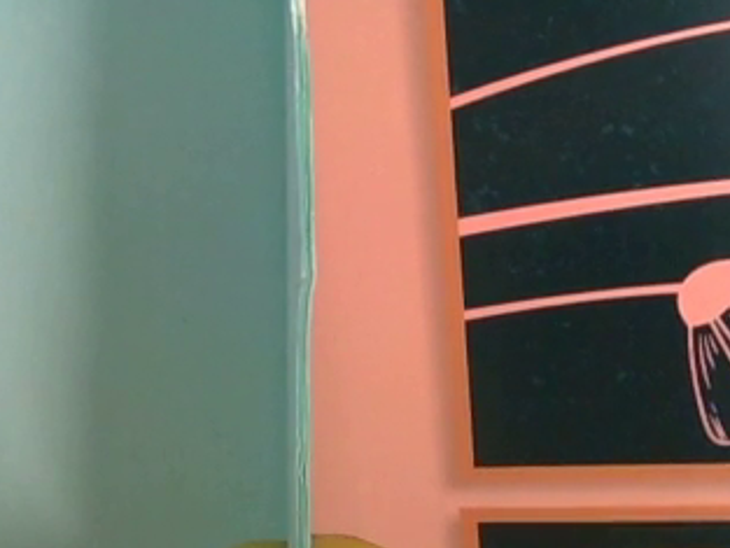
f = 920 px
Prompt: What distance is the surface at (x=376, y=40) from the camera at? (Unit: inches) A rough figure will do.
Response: 19

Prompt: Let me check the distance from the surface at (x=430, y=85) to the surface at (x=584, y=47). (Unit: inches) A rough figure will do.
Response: 3

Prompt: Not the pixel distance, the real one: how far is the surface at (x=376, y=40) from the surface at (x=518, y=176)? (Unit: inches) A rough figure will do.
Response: 4

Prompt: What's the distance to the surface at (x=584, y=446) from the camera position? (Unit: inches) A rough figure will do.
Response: 23

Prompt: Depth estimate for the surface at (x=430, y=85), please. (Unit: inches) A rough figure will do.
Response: 19

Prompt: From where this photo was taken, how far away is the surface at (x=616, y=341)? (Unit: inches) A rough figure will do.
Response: 22

